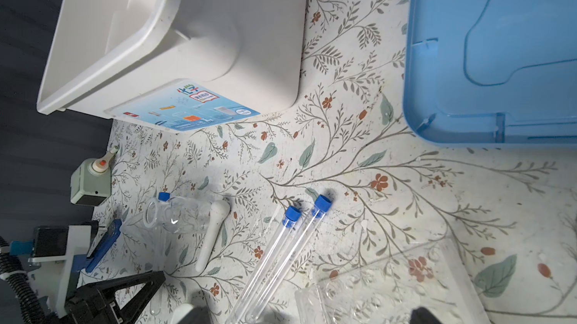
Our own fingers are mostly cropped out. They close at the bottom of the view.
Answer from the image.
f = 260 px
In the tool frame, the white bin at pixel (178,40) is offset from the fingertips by 9 centimeters left, 8 centimeters up and 15 centimeters forward.
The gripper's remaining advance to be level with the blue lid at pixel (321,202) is 16 centimeters.
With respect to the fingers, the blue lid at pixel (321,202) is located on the right.
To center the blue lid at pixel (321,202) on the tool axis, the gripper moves 1 centimeter right and 5 centimeters down.
